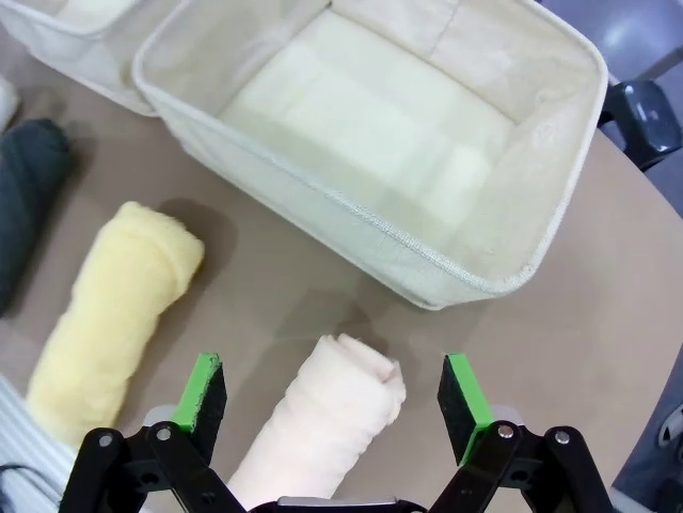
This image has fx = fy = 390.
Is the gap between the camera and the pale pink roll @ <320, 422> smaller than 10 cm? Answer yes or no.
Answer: no
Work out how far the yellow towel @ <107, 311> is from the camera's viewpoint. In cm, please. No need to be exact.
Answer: 24 cm
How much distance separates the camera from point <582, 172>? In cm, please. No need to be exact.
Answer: 34 cm
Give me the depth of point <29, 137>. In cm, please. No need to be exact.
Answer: 25 cm
